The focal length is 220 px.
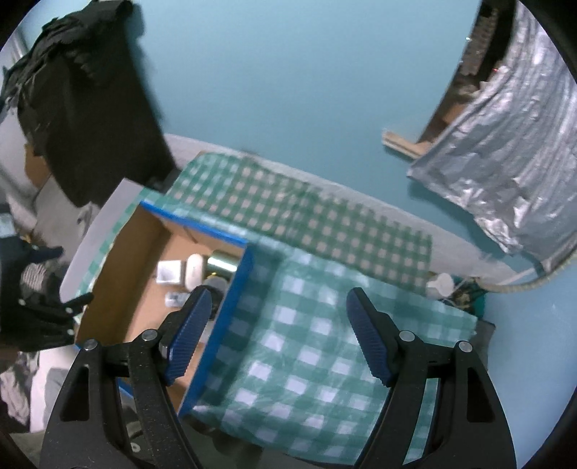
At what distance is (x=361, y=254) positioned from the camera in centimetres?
79.1

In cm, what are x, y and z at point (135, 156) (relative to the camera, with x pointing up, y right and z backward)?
(37.4, -69.8, -86.6)

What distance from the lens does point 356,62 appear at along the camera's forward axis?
1.323 feet

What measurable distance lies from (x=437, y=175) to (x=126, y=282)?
826 mm

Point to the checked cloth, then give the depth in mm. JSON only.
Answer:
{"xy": [317, 325], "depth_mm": 370}

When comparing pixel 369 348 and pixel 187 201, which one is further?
pixel 187 201

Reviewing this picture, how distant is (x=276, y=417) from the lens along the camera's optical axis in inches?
11.48

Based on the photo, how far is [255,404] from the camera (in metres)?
0.302

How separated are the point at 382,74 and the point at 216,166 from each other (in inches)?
29.83

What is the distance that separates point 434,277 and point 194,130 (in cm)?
133.7

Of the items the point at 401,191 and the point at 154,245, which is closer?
the point at 154,245

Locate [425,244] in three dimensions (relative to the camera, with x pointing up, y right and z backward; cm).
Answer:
(-4.4, 61.0, -78.2)

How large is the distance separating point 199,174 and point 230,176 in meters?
0.147

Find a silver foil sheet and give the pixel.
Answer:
(505, 162)

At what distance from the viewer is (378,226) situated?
32.47 inches

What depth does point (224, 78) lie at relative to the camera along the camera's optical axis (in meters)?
0.587

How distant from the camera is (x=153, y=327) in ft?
1.155

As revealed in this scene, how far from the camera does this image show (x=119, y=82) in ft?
1.823

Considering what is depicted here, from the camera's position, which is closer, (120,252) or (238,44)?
(120,252)
